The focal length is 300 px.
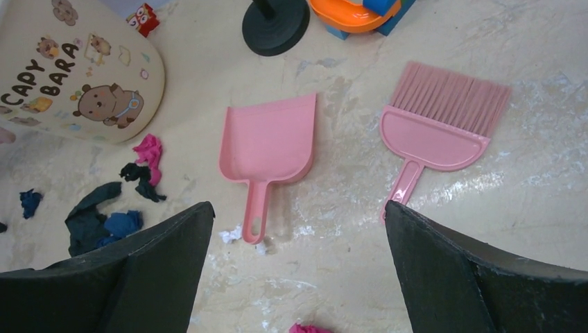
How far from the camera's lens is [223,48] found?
49.2 cm

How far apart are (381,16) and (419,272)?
34.4 cm

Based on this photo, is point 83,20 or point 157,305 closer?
point 157,305

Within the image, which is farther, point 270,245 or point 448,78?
point 270,245

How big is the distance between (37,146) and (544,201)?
2.872 feet

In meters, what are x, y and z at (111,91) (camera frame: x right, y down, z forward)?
(-0.271, -0.114, 0.429)

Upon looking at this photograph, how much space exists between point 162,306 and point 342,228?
28.8cm

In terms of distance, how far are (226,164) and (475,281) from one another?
392 millimetres

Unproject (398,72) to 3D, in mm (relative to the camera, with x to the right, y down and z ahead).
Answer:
(124, -124, 378)

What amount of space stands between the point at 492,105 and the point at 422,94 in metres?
0.074

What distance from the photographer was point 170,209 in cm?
46.8

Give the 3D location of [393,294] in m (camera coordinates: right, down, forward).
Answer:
(0.104, 0.137, 0.331)

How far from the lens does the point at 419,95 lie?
0.360 m

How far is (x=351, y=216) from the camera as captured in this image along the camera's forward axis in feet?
1.196

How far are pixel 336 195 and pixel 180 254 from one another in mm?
281

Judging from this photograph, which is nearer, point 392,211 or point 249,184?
point 392,211

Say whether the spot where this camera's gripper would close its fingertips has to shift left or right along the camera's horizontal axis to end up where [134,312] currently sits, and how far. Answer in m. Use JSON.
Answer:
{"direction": "left", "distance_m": 0.042}

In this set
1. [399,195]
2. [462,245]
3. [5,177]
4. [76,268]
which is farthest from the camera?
[5,177]

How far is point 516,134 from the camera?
31.7cm

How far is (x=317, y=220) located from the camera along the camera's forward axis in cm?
37.9

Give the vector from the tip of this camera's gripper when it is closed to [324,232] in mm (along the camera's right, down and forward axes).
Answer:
(32, 50, 225)

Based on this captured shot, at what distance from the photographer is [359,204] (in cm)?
36.4

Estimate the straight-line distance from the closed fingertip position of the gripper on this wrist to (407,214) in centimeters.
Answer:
5.3

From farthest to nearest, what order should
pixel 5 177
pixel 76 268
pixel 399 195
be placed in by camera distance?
pixel 5 177
pixel 399 195
pixel 76 268

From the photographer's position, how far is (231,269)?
0.410 meters

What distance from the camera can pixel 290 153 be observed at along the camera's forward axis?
1.341ft

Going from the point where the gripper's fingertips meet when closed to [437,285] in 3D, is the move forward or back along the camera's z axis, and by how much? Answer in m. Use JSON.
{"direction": "back", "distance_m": 0.059}
